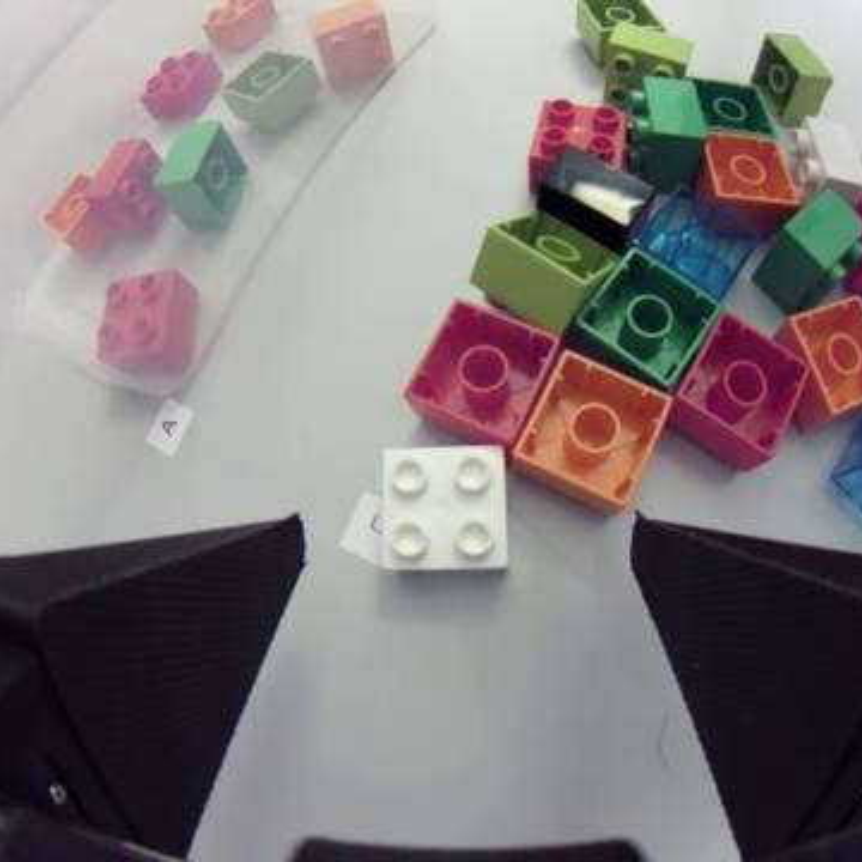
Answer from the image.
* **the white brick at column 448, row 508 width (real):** 32 millimetres
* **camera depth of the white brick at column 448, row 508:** 133 millimetres
